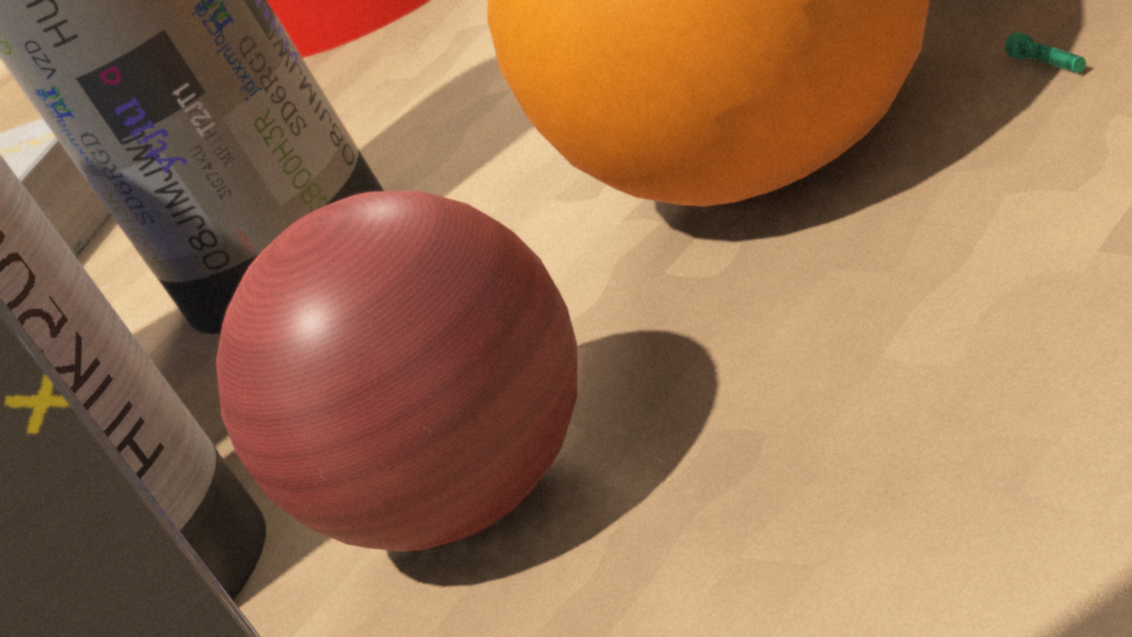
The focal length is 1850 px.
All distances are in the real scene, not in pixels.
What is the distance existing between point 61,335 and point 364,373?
0.195 feet

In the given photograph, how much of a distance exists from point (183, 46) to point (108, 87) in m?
0.017

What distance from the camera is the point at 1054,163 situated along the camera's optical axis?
0.306 metres

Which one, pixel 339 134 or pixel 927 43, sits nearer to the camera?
pixel 927 43

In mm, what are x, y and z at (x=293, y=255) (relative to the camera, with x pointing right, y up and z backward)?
(-41, 9, -275)

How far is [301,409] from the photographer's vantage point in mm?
267

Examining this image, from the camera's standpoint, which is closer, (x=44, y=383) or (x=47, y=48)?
(x=44, y=383)

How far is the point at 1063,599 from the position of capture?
226mm

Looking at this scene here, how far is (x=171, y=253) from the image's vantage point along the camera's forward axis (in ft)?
1.306

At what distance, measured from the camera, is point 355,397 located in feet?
0.867

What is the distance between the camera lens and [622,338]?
1.071 ft

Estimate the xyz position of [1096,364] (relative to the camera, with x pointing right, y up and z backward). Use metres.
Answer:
(0.074, -0.007, -0.259)

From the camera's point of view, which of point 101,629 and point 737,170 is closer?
point 101,629

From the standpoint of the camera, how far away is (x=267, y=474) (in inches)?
10.91

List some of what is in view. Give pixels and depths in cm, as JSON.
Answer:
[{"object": "bolt", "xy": [1042, 52], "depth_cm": 33.0}]

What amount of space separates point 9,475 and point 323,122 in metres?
0.298

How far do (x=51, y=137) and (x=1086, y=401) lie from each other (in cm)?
32.8

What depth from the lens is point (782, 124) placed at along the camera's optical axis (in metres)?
0.309
